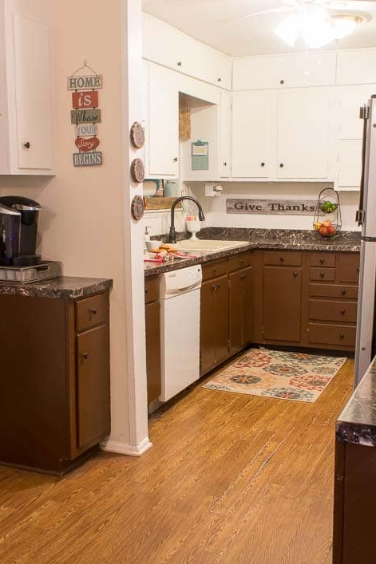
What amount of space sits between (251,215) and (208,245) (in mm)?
1012

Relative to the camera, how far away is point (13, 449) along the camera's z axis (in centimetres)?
326

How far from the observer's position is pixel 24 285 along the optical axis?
315 centimetres

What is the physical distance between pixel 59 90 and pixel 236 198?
2981 mm

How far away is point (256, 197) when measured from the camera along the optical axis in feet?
19.9

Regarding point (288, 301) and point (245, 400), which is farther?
point (288, 301)

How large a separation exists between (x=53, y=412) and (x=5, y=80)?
154cm

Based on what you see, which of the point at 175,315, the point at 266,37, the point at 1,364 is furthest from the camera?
the point at 266,37

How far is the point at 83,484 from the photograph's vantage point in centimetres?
309

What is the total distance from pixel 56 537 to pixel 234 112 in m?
4.09

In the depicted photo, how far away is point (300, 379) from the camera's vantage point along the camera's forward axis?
4738 mm

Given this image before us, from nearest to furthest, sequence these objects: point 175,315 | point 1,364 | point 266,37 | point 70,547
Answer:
point 70,547
point 1,364
point 175,315
point 266,37

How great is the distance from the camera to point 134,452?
11.2 feet

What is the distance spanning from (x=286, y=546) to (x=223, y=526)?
287mm

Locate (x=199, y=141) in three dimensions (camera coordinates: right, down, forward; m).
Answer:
(0.10, -1.19, 5.65)

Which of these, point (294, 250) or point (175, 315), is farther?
point (294, 250)

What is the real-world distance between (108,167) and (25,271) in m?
0.65

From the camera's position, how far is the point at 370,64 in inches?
209

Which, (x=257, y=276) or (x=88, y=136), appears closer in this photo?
(x=88, y=136)

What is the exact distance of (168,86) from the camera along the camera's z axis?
4.60 metres

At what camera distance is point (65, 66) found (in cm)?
333

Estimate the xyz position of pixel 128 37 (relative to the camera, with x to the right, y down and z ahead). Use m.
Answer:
(-0.28, -1.16, 3.17)

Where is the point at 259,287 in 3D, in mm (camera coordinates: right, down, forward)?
(583, 46, 5456)
